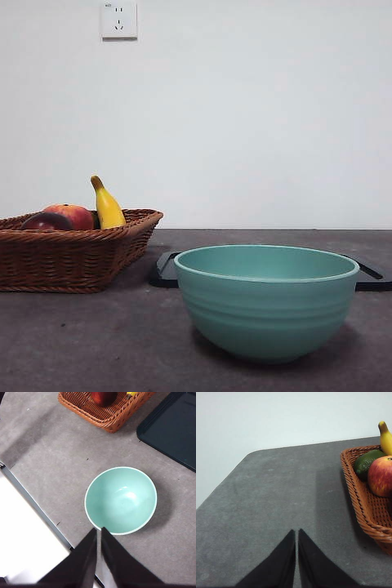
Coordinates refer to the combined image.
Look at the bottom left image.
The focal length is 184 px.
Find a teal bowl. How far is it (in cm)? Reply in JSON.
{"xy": [121, 499], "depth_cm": 35.8}
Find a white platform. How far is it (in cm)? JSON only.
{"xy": [5, 531], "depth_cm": 40.9}
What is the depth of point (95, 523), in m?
0.317
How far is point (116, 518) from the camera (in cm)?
34.1
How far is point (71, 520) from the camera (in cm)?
37.3
